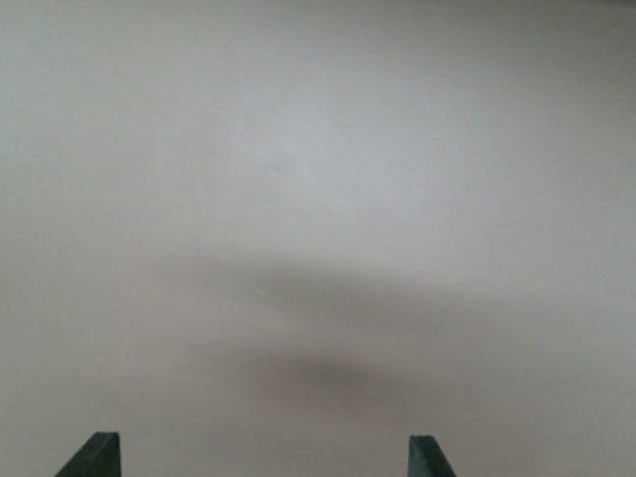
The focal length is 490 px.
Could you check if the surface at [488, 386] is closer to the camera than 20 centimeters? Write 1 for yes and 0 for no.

0

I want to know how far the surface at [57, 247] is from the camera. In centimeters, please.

45.0

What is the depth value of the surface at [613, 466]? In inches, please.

17.4

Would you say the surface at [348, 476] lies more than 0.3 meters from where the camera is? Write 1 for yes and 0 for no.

1

